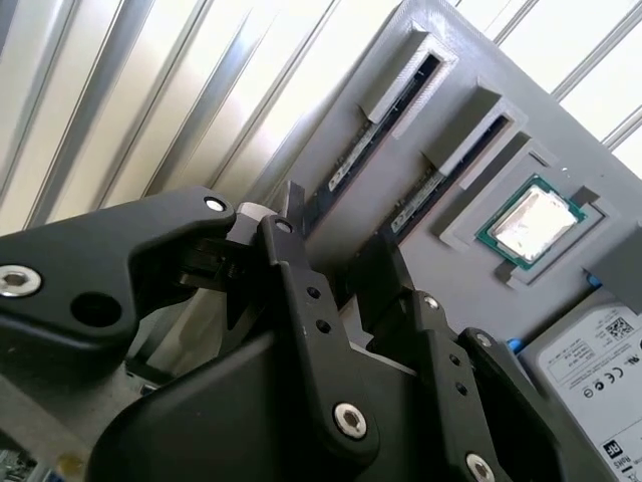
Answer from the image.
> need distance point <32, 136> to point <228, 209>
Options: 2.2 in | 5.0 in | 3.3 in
5.0 in
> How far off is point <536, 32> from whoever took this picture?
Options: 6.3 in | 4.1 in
6.3 in
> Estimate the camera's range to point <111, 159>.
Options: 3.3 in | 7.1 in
7.1 in
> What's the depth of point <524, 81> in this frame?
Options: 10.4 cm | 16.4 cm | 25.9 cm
16.4 cm
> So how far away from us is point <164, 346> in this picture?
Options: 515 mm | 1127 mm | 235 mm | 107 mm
235 mm
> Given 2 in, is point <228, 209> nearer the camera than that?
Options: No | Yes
No
